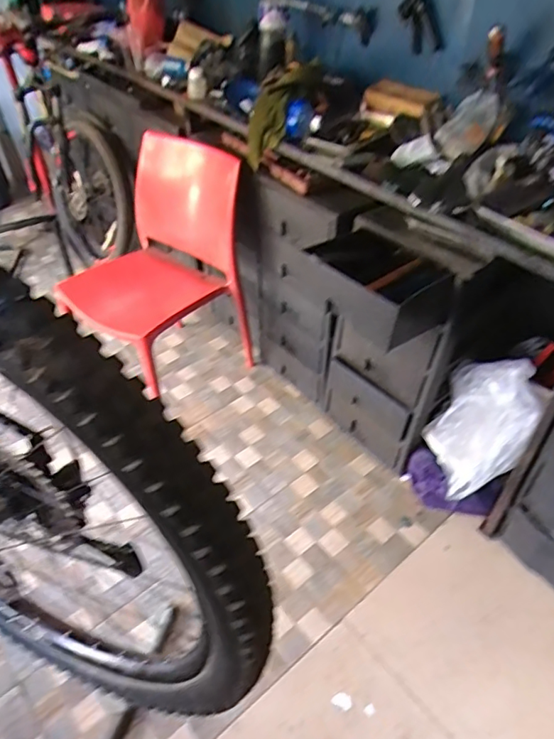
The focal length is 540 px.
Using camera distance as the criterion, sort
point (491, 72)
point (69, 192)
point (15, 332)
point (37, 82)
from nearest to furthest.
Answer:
point (15, 332) < point (491, 72) < point (37, 82) < point (69, 192)

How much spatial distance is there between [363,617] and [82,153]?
2311 millimetres

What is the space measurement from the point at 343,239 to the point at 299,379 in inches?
28.62

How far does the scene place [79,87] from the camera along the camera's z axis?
2.35 metres

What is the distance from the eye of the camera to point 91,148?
2393 millimetres

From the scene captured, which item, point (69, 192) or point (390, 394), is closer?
point (390, 394)

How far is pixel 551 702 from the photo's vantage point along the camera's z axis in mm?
1262

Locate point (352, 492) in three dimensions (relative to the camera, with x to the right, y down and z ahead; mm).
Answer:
(239, 387, 1692)

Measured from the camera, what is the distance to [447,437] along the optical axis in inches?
55.19

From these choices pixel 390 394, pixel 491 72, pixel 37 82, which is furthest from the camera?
pixel 37 82

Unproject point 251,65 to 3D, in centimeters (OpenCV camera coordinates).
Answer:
(-8.2, -98.9, 174.4)

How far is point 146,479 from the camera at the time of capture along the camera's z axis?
1.257ft

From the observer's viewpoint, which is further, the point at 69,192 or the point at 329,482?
the point at 69,192

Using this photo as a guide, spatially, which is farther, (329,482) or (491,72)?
(329,482)

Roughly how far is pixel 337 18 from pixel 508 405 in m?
1.24

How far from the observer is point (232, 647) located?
47.4 cm

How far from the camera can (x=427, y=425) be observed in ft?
5.22

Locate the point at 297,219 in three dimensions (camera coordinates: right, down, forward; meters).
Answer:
(0.063, -0.454, 1.616)

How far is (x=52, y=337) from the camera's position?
37.5 centimetres

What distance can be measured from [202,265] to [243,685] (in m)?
1.70

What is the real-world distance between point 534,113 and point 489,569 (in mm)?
1190

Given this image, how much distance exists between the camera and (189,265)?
81.52 inches

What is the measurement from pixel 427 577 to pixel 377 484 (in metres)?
0.32
